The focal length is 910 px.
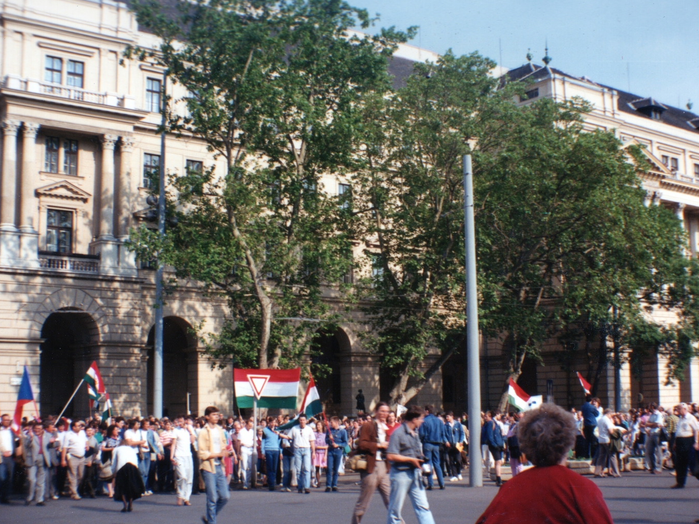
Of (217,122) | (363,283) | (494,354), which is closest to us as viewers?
(217,122)

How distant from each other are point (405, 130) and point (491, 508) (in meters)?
33.1

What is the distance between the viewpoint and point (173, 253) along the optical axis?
31.3 m

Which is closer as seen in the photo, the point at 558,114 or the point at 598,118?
the point at 558,114

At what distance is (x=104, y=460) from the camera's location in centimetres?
2097

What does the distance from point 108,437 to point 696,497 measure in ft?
41.5

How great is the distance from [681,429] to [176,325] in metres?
30.1

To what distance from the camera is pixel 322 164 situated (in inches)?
1345

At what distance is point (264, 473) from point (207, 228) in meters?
11.0

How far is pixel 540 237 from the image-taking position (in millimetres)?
38298

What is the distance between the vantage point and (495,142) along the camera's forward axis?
3714 cm

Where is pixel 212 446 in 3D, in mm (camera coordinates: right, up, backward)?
(-2041, -2743, -13588)

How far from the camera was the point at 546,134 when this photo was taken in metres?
37.3

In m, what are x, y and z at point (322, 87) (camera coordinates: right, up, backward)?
(-1.03, 6.62, -34.53)

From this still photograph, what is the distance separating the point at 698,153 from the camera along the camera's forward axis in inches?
2677

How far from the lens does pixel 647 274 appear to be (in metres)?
39.7

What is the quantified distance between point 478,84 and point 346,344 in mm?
17914

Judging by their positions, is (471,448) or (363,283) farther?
(363,283)

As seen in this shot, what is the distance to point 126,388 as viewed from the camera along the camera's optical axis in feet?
130

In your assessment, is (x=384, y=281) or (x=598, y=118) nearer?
(x=384, y=281)

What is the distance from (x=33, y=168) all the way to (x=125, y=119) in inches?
189

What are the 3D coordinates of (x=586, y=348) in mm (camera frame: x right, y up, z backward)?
(12316, -4511, -47459)

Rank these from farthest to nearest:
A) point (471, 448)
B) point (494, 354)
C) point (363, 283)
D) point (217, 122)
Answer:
point (494, 354) → point (363, 283) → point (217, 122) → point (471, 448)
